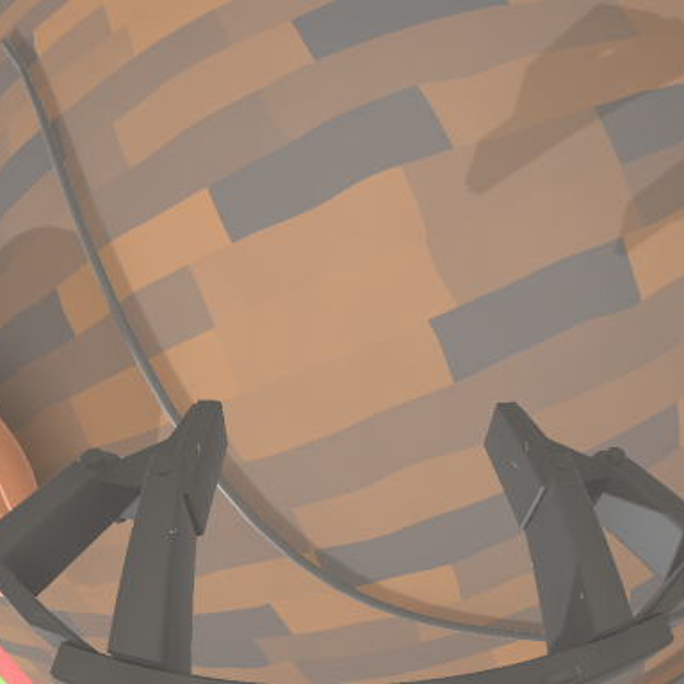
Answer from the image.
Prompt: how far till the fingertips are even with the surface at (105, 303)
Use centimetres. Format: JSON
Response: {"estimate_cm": 5.9}

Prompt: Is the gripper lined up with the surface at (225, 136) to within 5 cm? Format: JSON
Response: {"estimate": false}

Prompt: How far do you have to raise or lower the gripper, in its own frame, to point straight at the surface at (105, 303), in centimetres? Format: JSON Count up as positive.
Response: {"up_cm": 0.7}

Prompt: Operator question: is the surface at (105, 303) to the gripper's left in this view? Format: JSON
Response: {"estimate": true}

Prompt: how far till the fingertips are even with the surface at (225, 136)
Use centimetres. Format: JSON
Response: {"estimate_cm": 7.1}

